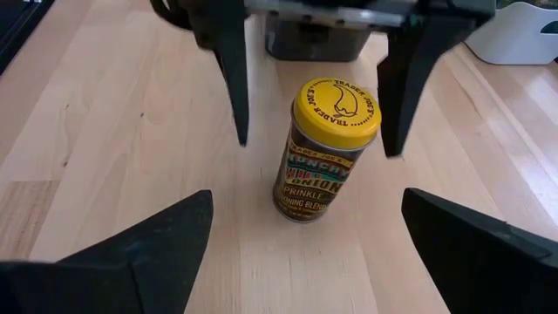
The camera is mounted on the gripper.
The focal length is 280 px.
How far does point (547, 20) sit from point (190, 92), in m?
0.43
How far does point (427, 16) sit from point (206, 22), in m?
0.13
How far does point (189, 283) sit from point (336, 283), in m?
0.14
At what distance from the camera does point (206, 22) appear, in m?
0.15
